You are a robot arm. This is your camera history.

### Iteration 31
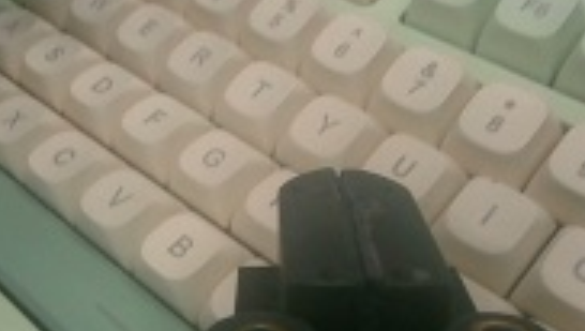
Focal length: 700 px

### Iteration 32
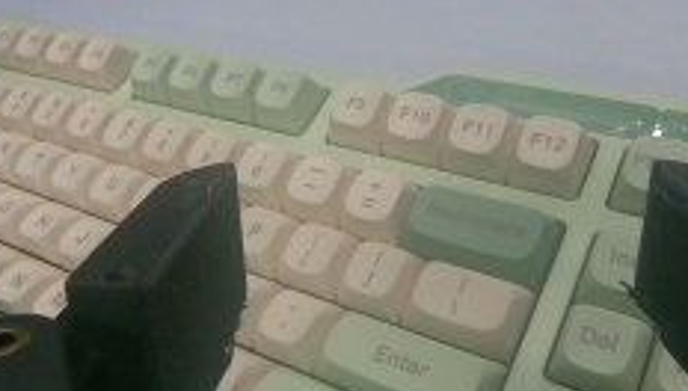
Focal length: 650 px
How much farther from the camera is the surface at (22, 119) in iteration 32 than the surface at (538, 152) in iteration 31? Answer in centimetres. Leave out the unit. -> 11
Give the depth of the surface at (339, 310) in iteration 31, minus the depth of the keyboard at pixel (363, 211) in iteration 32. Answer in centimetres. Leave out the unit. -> -9
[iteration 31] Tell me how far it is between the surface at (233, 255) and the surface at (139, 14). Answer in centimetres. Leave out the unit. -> 7
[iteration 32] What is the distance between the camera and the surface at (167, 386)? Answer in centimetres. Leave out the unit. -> 7
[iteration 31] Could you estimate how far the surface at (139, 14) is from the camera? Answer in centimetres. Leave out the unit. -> 17
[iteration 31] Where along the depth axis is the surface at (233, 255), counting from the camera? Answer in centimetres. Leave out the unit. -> 13
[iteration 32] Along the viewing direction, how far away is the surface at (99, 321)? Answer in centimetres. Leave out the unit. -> 7
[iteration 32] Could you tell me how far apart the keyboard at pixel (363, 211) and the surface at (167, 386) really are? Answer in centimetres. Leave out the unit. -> 10
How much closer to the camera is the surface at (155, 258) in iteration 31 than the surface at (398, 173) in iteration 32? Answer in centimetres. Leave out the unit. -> 5
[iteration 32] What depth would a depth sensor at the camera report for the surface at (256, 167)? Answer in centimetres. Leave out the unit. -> 19
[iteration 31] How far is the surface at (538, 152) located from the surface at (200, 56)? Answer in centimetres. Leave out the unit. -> 8
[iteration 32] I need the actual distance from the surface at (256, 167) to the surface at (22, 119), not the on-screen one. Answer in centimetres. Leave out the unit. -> 11
